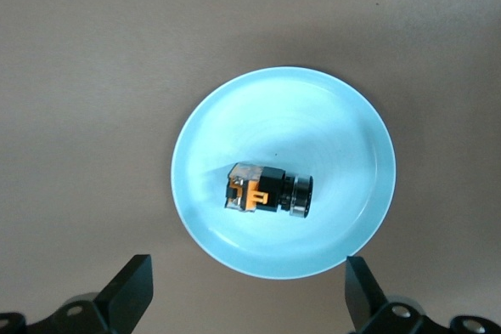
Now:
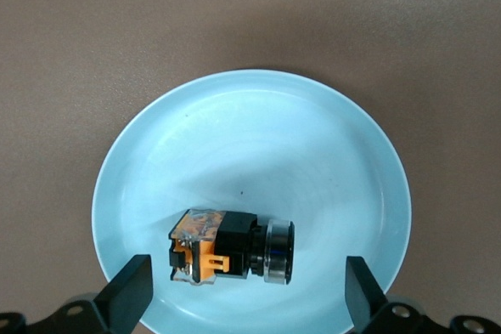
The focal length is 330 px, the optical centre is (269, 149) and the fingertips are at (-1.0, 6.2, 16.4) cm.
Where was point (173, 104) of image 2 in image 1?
[235, 87]
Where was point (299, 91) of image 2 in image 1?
[324, 85]
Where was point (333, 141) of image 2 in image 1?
[345, 123]
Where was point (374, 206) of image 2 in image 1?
[370, 174]
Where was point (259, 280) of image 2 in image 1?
[285, 214]
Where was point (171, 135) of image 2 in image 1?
[231, 108]
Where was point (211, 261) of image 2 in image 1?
[255, 195]
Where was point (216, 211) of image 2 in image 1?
[257, 165]
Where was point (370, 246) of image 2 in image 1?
[363, 203]
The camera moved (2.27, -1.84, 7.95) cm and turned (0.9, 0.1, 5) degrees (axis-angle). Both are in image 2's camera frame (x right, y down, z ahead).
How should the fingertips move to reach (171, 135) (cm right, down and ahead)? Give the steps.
In image 1: (231, 108)
Lens distortion: small
With the camera's turn undone = (231, 108) rotated by (-0.9, -0.1, -5) degrees = (227, 117)
Shift in x = 227 - 171 = 56 px
Pixels from centre = 227 - 269 = -42 px
Depth = (focal length · move right - pixels from centre · move ahead) / shift = (330 · 2.27 - (-42) · 7.95) / 56 = (749.1 - (-333.9)) / 56 = 1083 / 56 = 19.3 cm
Right of the camera = (x - centre x) · depth / focal length = (171 - 269) · 19.3 / 330 = -5.7 cm
Down from the camera = (y - centre y) · depth / focal length = (135 - 149) · 19.3 / 330 = -0.8 cm
Offset = (right, down, depth) - fingertips = (-5.7, -0.8, 19.3) - (-1.0, 6.2, 16.4) = (-4.7, -7.0, 2.9) cm
Is that point where the fingertips would close? no
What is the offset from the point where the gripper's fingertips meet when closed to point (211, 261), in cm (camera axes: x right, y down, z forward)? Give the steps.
In image 1: (255, 195)
Lens distortion: small
With the camera's turn undone = (255, 195) rotated by (-0.9, -0.1, -5) degrees = (259, 201)
Shift in y = 201 - 261 = -60 px
Pixels from centre = 201 - 149 = 52 px
Depth = (focal length · move down - pixels from centre · move ahead) / shift = (330 · (-1.84) - 52 · 7.95) / (-60) = (-607.2 - 413.4) / (-60) = -1020.6 / (-60) = 17.0 cm
Right of the camera = (x - centre x) · depth / focal length = (211 - 269) · 17.0 / 330 = -3.0 cm
Down from the camera = (y - centre y) · depth / focal length = (261 - 149) · 17.0 / 330 = 5.8 cm
Offset = (right, down, depth) - fingertips = (-3.0, 5.8, 17.0) - (-1.0, 6.2, 16.4) = (-2.0, -0.4, 0.6) cm
Is that point where the fingertips would close? maybe
